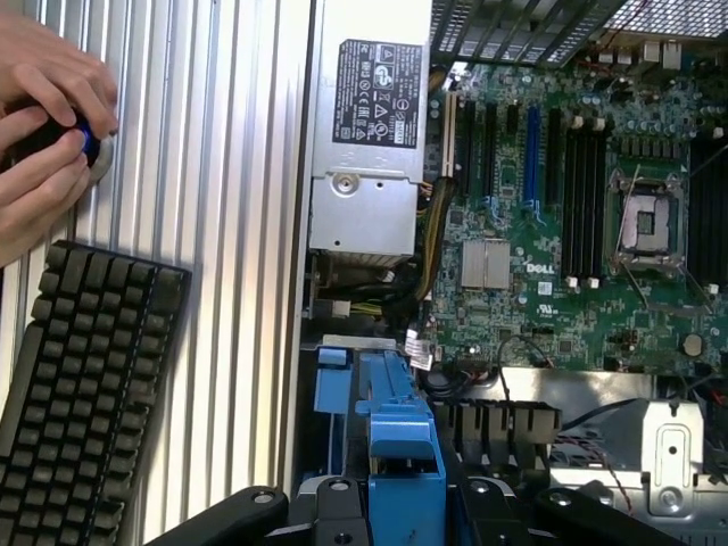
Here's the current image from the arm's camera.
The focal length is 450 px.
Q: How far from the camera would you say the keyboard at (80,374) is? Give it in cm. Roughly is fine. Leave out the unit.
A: 38
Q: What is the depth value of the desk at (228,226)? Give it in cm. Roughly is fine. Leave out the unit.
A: 43
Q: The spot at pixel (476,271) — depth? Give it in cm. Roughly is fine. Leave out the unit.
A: 40
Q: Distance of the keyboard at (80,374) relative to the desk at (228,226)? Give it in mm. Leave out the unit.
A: 181
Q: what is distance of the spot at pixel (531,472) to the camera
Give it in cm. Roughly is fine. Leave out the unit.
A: 33
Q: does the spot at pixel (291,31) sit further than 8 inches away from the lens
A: yep
